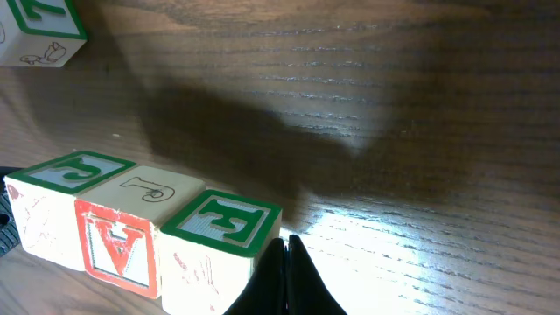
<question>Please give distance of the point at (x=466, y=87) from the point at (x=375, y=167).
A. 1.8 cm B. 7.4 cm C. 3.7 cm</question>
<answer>C.</answer>
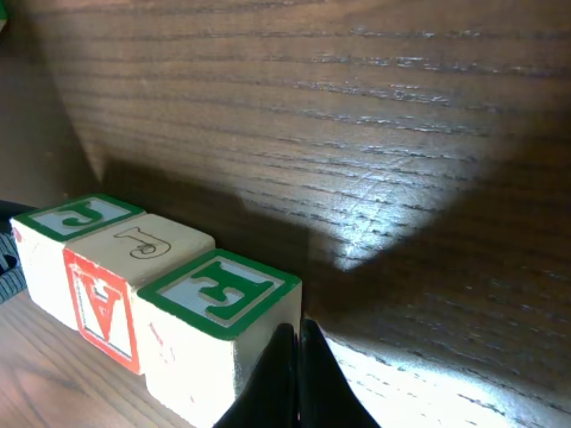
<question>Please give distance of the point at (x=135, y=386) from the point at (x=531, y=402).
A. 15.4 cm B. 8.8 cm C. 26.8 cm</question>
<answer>A.</answer>
